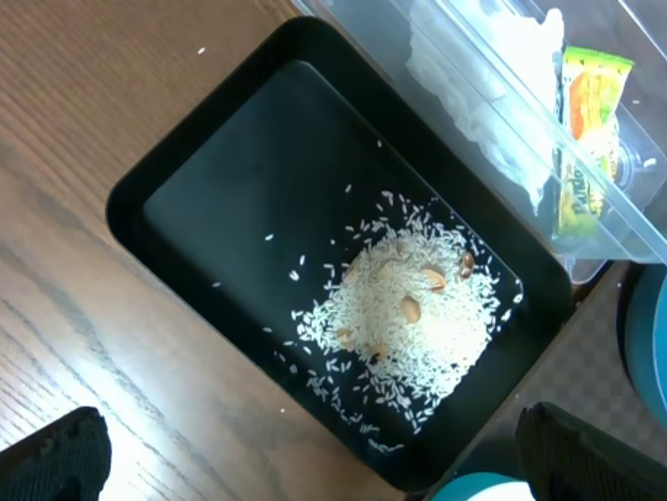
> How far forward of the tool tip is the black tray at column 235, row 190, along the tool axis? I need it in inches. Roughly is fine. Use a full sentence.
Counting only the direction the gripper points, the black tray at column 235, row 190 is ahead of the jaw tips by 9 in.
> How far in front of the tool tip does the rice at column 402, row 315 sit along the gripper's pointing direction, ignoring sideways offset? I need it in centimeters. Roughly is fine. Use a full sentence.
The remaining forward travel before the fingers are even with the rice at column 402, row 315 is 22 cm.
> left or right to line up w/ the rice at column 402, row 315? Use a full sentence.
Aligning the TCP with the rice at column 402, row 315 requires a shift to the right.
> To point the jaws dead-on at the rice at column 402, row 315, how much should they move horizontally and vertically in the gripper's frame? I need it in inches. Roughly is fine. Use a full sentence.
To center the rice at column 402, row 315 on the tool axis, the gripper moves 3 in right and 4 in down.
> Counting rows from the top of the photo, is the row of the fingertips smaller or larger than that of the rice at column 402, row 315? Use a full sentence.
The row number is larger for the fingertips.
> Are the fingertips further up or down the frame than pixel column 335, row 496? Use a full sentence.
In the frame, the fingertips appear further up.
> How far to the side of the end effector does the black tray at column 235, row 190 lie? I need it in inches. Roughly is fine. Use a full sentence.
To line the gripper up with the black tray at column 235, row 190, it needs to move 2 in left.
